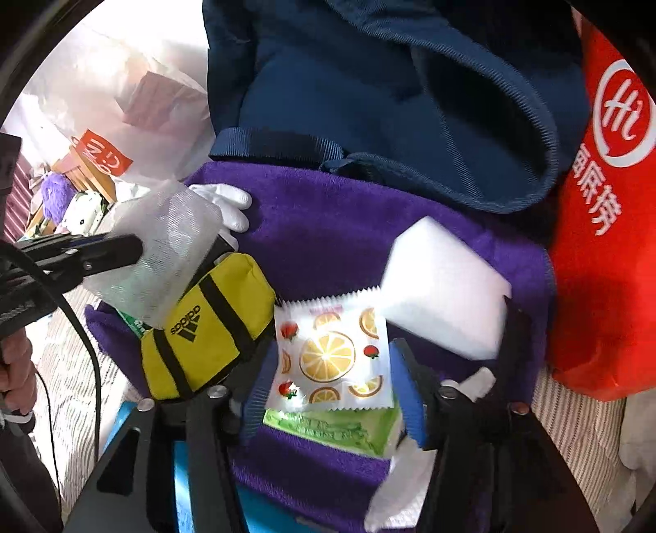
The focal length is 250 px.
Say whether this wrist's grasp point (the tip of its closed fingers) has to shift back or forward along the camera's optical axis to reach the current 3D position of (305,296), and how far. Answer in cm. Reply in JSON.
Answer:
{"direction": "forward", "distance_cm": 4.5}

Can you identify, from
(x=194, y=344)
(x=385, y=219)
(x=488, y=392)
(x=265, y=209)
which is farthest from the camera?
(x=265, y=209)

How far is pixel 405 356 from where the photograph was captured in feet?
0.324

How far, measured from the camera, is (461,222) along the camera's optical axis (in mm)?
156

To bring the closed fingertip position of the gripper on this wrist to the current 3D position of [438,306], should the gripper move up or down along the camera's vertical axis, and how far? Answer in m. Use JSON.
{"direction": "up", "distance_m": 0.023}

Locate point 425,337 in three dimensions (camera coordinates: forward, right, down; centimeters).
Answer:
(12.9, 5.0, 3.2)

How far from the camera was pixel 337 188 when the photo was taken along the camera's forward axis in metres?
0.185

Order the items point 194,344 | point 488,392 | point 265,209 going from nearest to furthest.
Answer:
point 488,392 < point 194,344 < point 265,209

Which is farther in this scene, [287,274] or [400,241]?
[287,274]

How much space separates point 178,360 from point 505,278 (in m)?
0.211

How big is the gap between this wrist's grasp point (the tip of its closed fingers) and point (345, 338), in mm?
8

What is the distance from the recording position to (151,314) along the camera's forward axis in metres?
0.127

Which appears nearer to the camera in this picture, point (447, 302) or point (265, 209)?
point (447, 302)

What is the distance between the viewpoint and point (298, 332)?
0.136 metres

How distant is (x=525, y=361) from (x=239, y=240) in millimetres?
229

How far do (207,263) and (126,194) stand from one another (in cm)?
30.5

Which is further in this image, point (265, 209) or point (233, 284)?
point (265, 209)

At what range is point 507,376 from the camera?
0.108 m

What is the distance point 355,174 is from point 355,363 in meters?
0.137

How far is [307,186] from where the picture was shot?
0.194m

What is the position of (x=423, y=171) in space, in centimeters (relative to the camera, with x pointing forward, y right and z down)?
(17.0, 6.8, -8.2)

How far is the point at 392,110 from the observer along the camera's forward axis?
180 millimetres

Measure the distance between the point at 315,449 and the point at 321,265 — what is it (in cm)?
12.5

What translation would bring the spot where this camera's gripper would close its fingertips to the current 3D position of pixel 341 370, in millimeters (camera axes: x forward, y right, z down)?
(-7, 3, 10)

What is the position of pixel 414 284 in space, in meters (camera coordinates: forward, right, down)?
(0.119, 0.040, 0.002)

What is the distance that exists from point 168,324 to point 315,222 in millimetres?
134

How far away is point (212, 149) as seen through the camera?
0.201m
